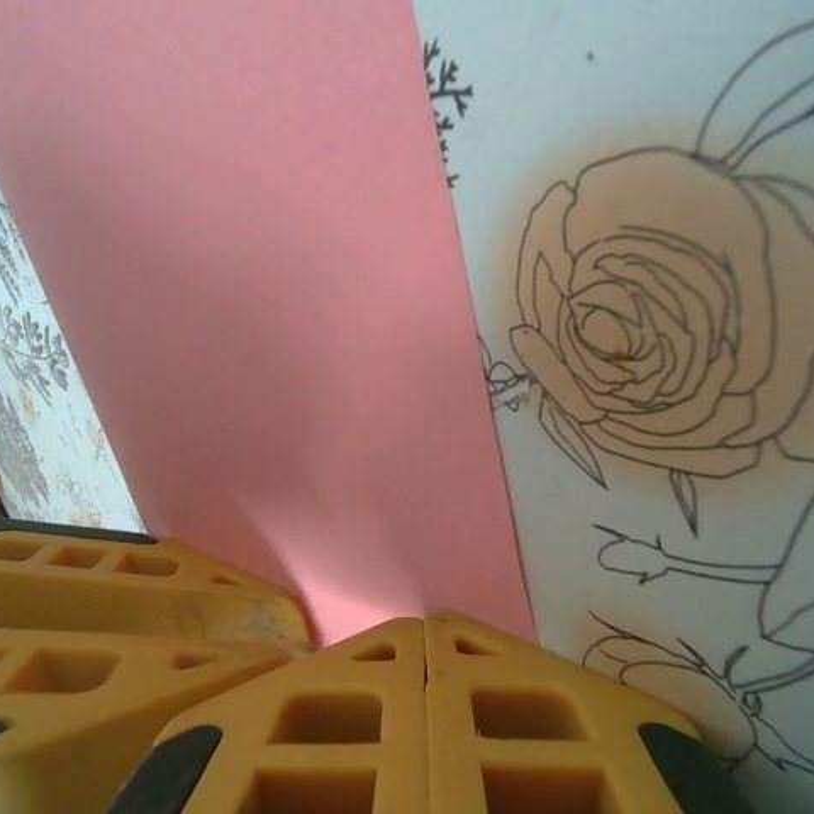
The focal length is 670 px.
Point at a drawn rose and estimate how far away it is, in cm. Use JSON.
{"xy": [697, 329], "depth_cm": 5.0}
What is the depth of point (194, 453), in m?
0.128
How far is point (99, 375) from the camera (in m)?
0.144
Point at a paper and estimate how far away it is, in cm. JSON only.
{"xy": [713, 194], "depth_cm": 4.6}
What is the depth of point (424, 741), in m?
0.062
